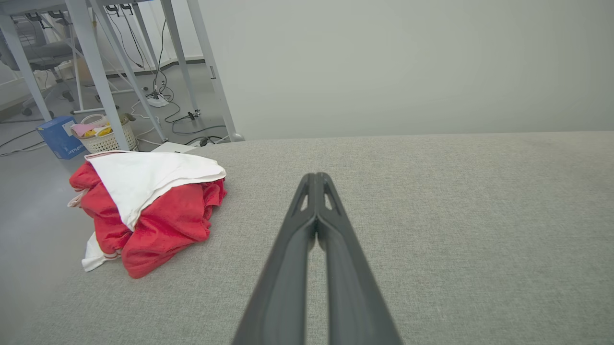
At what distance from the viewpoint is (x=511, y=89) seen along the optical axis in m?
0.56

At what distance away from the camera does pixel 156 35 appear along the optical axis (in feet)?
8.19

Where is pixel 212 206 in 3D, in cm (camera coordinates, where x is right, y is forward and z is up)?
(-13.0, 32.2, -5.8)

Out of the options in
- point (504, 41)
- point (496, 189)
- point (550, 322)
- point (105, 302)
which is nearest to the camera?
point (550, 322)

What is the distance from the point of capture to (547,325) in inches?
7.06

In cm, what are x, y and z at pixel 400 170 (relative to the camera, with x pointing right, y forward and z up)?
(14.0, 34.8, -0.9)

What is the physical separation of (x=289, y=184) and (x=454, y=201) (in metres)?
0.22

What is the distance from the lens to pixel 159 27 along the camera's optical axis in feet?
8.09

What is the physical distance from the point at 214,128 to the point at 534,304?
1.43 meters

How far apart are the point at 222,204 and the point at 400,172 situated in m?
0.26

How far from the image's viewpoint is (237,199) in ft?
1.09

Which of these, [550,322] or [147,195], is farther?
[147,195]

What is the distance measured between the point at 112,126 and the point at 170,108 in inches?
33.94

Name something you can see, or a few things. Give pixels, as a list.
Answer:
- woven basket (113, 141)

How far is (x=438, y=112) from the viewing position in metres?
0.62

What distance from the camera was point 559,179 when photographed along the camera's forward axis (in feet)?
1.00

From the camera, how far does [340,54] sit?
22.53 inches

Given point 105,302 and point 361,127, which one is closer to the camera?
point 105,302
